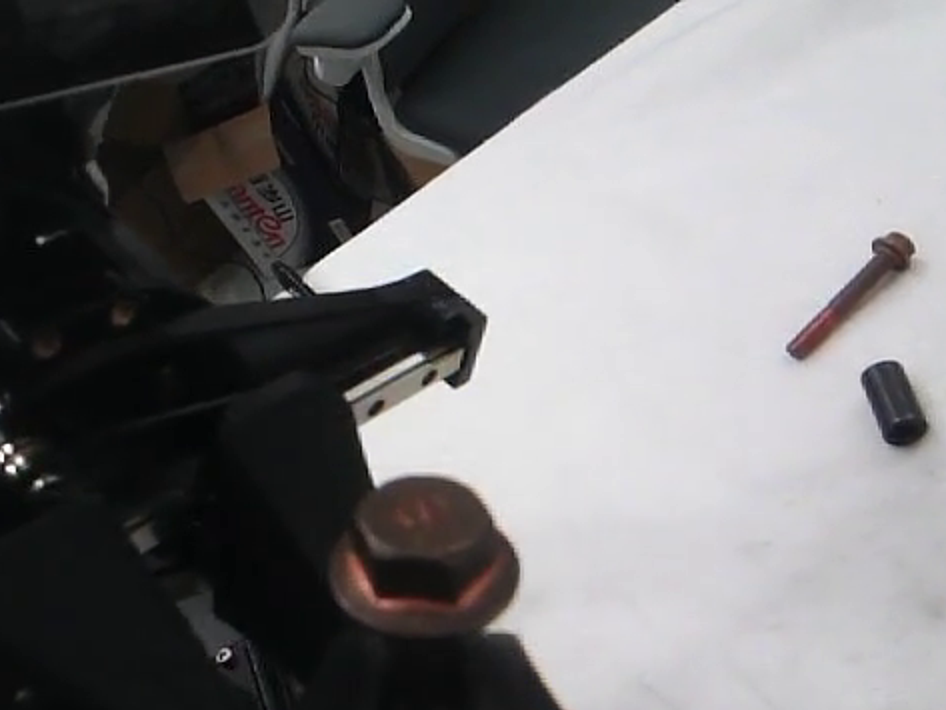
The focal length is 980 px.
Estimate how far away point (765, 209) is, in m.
0.522
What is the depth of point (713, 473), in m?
0.440
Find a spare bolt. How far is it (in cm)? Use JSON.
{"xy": [849, 299], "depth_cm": 45.5}
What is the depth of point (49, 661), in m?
0.125
